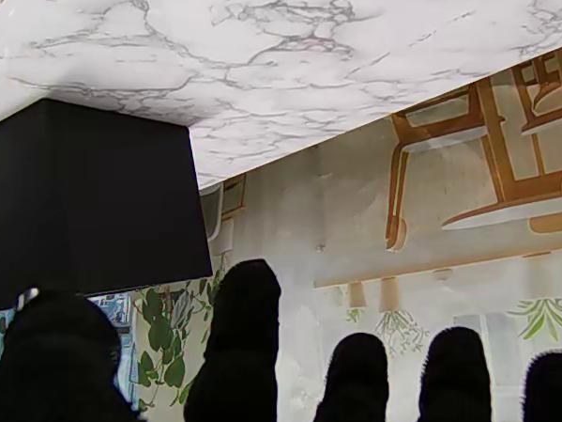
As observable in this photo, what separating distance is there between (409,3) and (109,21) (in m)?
0.180

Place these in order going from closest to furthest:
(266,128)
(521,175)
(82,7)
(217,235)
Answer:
(82,7)
(266,128)
(521,175)
(217,235)

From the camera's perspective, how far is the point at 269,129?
0.561 metres

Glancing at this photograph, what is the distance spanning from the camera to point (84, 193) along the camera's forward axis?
41.3cm

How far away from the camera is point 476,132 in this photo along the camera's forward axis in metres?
0.678

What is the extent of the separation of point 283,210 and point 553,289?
44.8cm

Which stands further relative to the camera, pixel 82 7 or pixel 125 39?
pixel 125 39

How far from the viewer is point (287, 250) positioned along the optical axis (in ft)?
2.832

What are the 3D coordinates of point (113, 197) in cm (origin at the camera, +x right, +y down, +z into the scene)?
(-13.3, -0.9, 43.1)

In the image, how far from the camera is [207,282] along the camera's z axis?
40.33 inches

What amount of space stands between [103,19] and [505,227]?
1.714ft

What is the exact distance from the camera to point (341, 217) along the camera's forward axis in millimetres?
801

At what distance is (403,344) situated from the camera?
0.699 meters

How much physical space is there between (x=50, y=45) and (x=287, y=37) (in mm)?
145

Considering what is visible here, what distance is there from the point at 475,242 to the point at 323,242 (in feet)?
0.812

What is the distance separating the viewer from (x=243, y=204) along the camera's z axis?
94.8 cm

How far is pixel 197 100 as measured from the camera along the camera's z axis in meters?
0.451

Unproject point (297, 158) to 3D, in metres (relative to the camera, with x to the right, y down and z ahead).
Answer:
(0.031, -0.086, 0.880)

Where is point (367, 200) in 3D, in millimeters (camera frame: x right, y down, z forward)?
(133, -14, 774)

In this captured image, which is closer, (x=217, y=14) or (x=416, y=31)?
(x=217, y=14)

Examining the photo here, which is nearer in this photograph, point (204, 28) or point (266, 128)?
point (204, 28)

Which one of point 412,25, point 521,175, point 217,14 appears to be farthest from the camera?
point 521,175

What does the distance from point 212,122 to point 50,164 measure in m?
0.163
